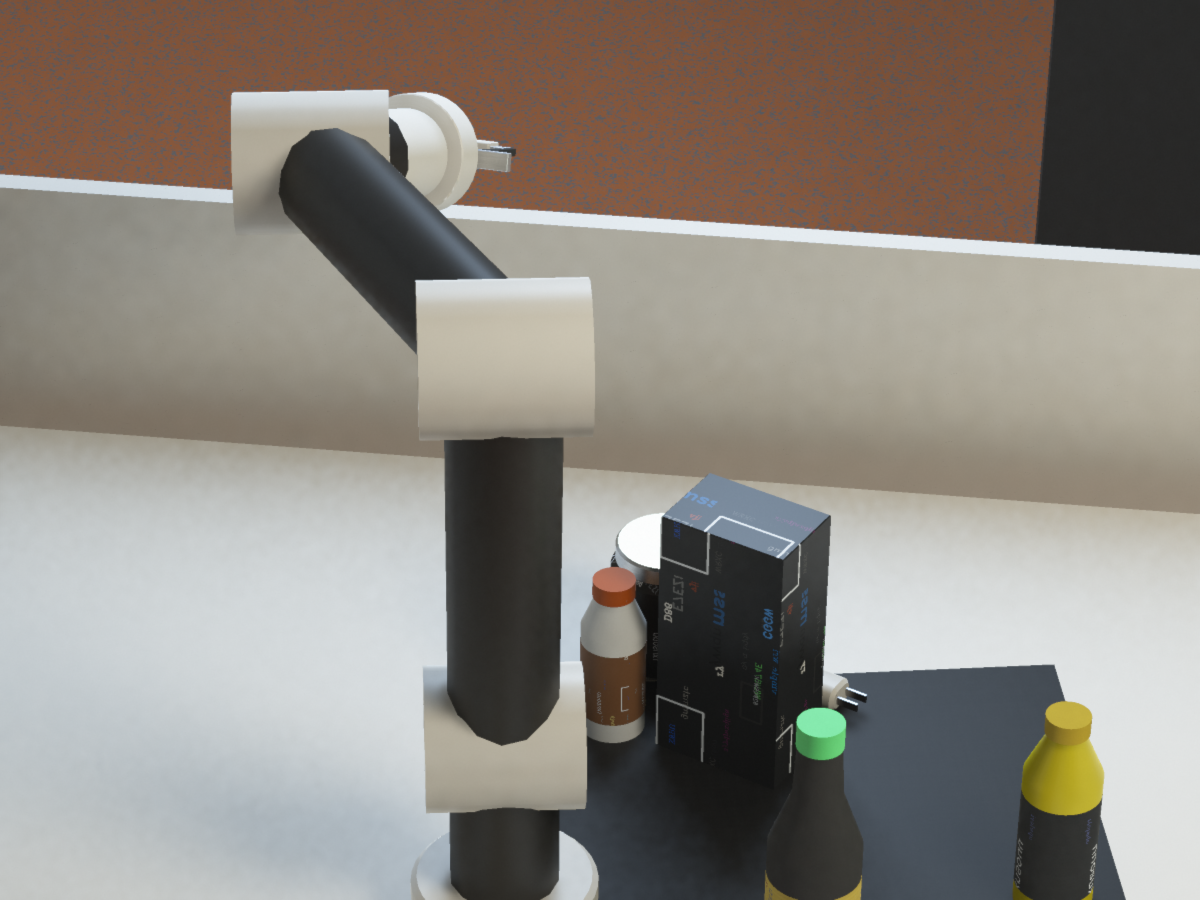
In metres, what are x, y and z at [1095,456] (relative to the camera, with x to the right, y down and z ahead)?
(0.384, 0.005, 3.039)

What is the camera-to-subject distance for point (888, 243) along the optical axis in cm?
296.6

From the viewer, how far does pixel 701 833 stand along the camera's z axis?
2659mm

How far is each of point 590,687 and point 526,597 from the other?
1.167 ft

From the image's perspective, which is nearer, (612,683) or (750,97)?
(612,683)

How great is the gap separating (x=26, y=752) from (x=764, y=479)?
66.6 centimetres

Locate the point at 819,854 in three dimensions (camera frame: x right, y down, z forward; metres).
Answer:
(0.135, 0.248, 2.406)

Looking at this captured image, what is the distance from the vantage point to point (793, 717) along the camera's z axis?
269.0 centimetres

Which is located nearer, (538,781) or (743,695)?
(538,781)

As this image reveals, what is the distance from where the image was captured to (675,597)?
2.66 m

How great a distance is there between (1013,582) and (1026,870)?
1.257ft

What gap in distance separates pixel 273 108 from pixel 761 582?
45.2 centimetres

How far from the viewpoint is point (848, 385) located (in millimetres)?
3031

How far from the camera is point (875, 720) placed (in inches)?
108.96

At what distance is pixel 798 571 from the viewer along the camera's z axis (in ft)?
8.60

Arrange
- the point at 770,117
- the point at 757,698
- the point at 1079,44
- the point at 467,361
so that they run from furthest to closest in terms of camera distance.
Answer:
the point at 770,117 → the point at 1079,44 → the point at 757,698 → the point at 467,361

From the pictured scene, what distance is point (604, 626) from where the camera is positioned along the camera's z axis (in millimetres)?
2695
